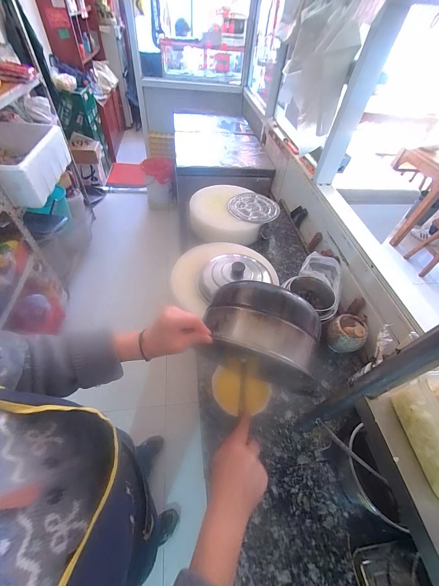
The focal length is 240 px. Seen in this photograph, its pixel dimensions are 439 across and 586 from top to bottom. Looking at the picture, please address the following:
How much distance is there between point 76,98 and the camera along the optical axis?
2076mm

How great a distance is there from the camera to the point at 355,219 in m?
1.09

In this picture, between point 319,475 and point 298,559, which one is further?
point 319,475

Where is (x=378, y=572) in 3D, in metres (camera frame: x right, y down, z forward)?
(0.323, 0.567, 0.490)

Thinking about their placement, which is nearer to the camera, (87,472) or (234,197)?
(87,472)

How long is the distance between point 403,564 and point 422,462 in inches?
14.15

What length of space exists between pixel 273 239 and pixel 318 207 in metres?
0.24

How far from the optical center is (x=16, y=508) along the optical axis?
0.18m

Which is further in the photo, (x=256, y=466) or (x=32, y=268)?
(x=32, y=268)

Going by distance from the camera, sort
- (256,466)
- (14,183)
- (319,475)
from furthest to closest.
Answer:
(14,183)
(319,475)
(256,466)

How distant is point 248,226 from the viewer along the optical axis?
105.1 cm

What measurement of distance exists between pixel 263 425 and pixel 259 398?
11.1cm

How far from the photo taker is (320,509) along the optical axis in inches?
21.56

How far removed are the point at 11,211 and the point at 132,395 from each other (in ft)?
3.78

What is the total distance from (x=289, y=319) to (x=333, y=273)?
545mm

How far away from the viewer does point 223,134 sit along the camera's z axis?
1.73m

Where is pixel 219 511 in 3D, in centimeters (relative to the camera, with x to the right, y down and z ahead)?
(-0.1, 30.1, 33.2)

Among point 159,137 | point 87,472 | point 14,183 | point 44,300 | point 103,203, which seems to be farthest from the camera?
point 103,203

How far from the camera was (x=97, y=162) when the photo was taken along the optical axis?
2.33 meters

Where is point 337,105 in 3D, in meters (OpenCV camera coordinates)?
(0.447, -0.710, 0.913)

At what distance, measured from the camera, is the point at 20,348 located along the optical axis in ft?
1.13

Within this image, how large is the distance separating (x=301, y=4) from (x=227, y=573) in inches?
79.76

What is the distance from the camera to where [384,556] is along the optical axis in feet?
1.63
